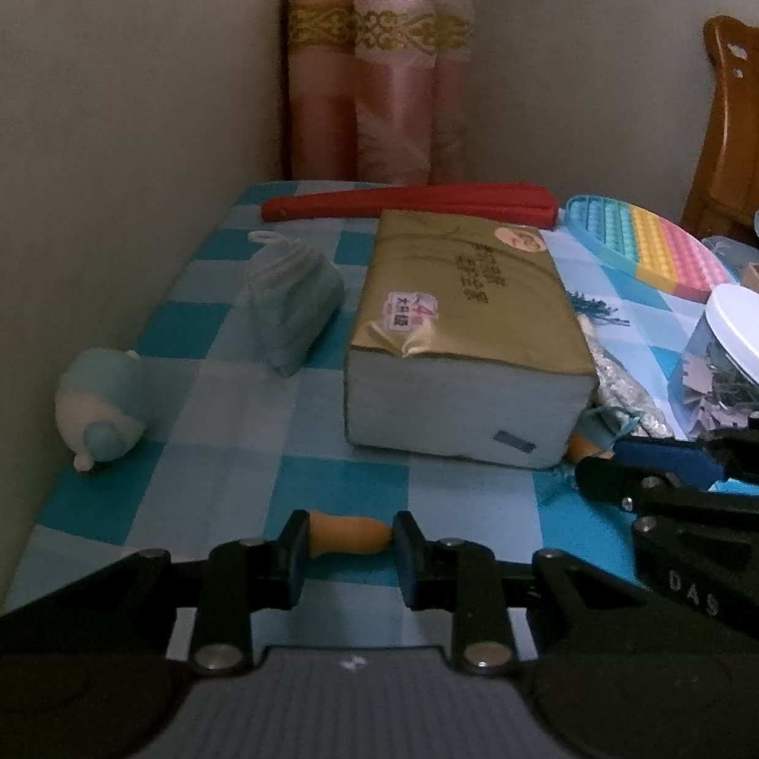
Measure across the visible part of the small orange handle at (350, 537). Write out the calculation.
Physical size ~ 1.3 cm
Opposite edges: (350, 516), (350, 554)
Size in pixels = 554 - 516 = 38 px
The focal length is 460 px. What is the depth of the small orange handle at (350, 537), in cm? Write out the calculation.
Distance from the camera = focal length * physical size / size in pixels = 460 * 1.3 / 38 = 15.7 cm
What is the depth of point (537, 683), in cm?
4.9
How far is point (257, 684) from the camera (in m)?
0.052
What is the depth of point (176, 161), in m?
0.266
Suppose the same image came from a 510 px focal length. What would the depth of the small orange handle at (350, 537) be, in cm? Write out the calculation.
Distance from the camera = focal length * physical size / size in pixels = 510 * 1.3 / 38 = 17.4 cm
